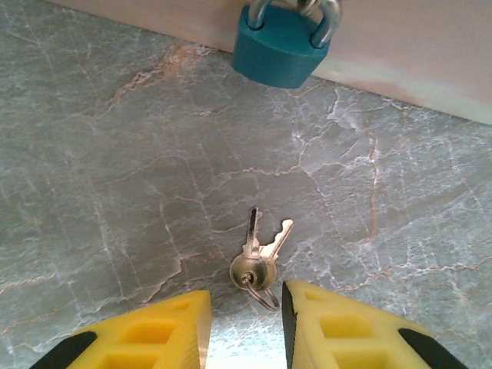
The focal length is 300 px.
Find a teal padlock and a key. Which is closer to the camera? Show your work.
Teal padlock: pixel (280, 45), depth ≈ 7.8 cm
Key: pixel (269, 251), depth ≈ 11.6 cm
Comparison: 7.8 < 11.6
Closer to the camera: teal padlock
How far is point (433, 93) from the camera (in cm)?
11.3
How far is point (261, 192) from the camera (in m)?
0.115
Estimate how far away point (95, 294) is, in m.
0.104
